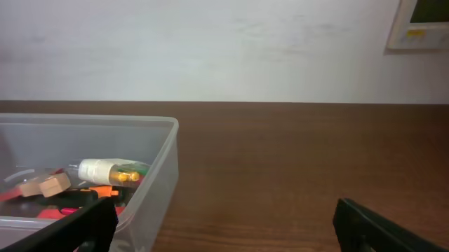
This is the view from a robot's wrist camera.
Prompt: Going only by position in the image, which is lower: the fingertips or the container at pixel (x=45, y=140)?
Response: the fingertips

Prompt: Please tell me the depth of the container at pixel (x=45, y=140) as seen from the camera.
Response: 36.4 cm

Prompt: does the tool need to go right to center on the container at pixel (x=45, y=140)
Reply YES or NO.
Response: NO

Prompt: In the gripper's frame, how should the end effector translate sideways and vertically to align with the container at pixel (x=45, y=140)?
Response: left by 28.7 cm / down by 10.2 cm

